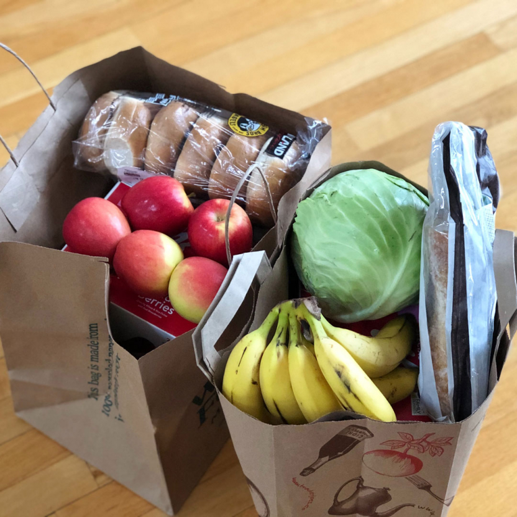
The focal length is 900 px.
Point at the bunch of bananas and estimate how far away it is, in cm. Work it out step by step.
Position in the image: (317, 366)
Endpoints: (224, 370), (416, 370)
Apparent span = 416 - 224 = 192 px
True span ≈ 18.7 cm
Distance = focal length × true span / apparent span = 900 × 18.7 / 192 = 87.7 cm
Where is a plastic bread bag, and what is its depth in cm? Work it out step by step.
Position in the image: (458, 273)
Endpoints: (453, 420), (463, 124)
Apparent span = √((463 - 453)² + (420 - 124)²) = 296 px
True span ≈ 29.4 cm
Distance = focal length × true span / apparent span = 900 × 29.4 / 296 = 89.4 cm
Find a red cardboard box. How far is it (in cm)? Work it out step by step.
Position in the image: (140, 307)
Endpoints: (113, 187), (154, 345)
Apparent span = √((154 - 113)² + (345 - 187)²) = 163 px
True span ≈ 18.6 cm
Distance = focal length × true span / apparent span = 900 × 18.6 / 163 = 102.7 cm
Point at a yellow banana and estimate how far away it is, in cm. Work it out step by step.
Position in the image: (279, 377)
Endpoints: (281, 309), (282, 423)
Apparent span = √((282 - 281)² + (423 - 309)²) = 114 px
True span ≈ 11.1 cm
Distance = focal length × true span / apparent span = 900 × 11.1 / 114 = 87.6 cm
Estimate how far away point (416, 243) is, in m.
0.941
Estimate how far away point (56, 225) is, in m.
1.144
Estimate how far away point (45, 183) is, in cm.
111.8
